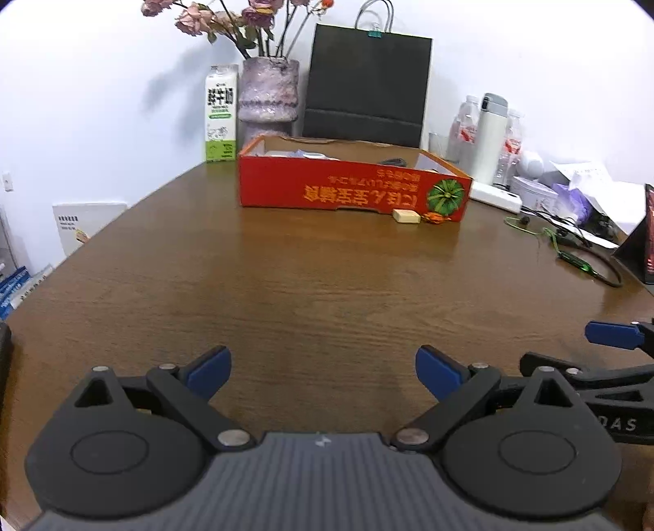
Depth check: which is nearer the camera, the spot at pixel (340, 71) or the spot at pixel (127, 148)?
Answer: The spot at pixel (340, 71).
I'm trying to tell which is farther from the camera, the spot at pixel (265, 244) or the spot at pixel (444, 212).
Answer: The spot at pixel (444, 212).
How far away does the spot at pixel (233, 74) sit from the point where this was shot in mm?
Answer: Approx. 544 mm.
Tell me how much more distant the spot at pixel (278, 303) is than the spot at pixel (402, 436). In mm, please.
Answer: Approx. 174 mm.
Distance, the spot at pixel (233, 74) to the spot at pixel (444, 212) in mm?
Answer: Approx. 525 mm.
